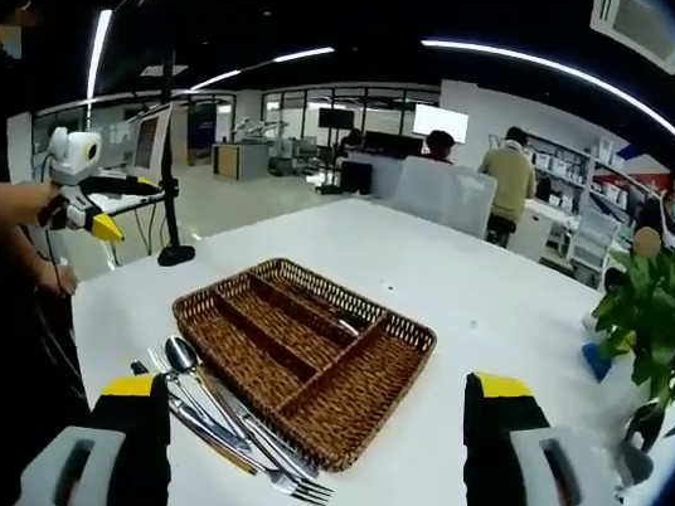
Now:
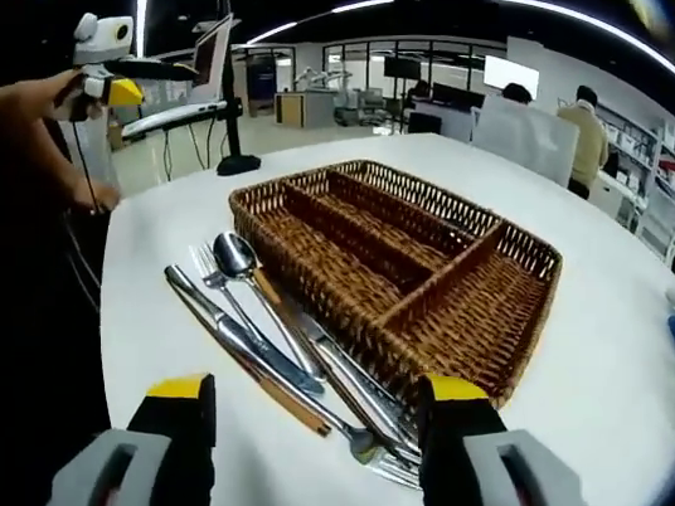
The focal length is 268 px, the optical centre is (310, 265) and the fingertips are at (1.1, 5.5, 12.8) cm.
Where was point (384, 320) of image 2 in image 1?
[279, 408]
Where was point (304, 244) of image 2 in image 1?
[230, 344]
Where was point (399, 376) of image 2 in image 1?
[293, 439]
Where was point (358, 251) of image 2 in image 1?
[269, 348]
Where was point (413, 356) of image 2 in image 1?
[296, 430]
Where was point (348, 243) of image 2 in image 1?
[262, 342]
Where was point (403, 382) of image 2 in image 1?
[295, 442]
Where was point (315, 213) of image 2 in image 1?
[237, 317]
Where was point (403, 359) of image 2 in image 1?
[290, 431]
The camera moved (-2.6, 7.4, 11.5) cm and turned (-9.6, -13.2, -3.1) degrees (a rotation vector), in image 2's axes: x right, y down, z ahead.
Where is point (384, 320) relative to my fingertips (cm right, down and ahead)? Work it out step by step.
Same point in image 1: (279, 408)
Lens distortion: too large to triangulate
Depth by eye ≈ 17.1 cm
Right of the camera ≈ 5.0 cm
Down from the camera ≈ 3.7 cm
Offset = (right, down, depth) − fingertips = (5.0, 3.7, 17.1) − (1.1, 5.5, 12.8) = (3.9, -1.8, 4.3) cm
If I closed now, would that point be between the fingertips? no
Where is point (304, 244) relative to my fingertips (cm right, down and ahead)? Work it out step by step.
Same point in image 1: (230, 344)
Lens distortion: too large to triangulate
Depth by eye ≈ 31.4 cm
Right of the camera = (x − centre x) × depth / focal length = (304 − 310) × 31.4 / 268 = -0.7 cm
Down from the camera = (y − centre y) × depth / focal length = (244 − 265) × 31.4 / 268 = -2.5 cm
Offset = (right, down, depth) − fingertips = (-0.7, -2.5, 31.4) − (1.1, 5.5, 12.8) = (-1.8, -8.0, 18.6) cm
If I closed now, would that point be between the fingertips? no
